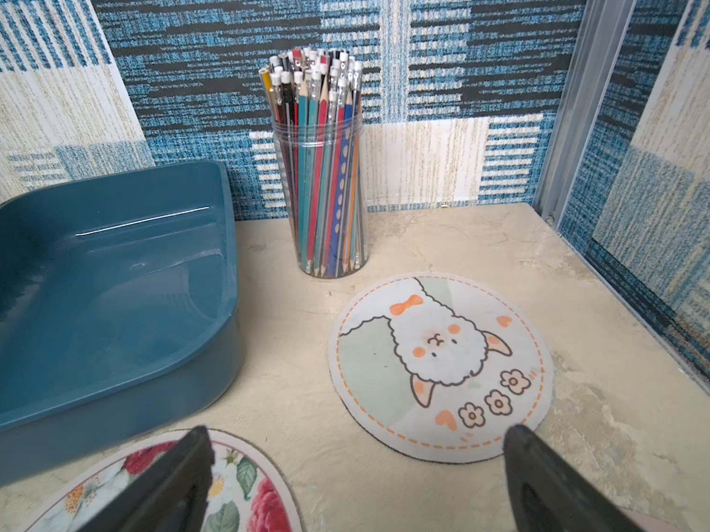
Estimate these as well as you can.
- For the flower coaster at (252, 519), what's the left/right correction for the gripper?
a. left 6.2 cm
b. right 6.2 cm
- a
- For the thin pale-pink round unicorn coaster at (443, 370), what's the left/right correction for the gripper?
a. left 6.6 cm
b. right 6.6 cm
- b
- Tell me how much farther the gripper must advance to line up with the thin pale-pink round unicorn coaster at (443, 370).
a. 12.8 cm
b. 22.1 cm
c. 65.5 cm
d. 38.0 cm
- a
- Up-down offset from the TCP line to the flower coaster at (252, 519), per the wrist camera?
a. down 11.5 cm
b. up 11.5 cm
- a
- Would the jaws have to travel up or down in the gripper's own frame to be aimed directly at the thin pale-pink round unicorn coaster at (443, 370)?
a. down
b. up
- a
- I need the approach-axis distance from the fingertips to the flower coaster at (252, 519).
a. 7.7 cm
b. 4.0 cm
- b
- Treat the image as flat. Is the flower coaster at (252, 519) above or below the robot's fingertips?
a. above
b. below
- b
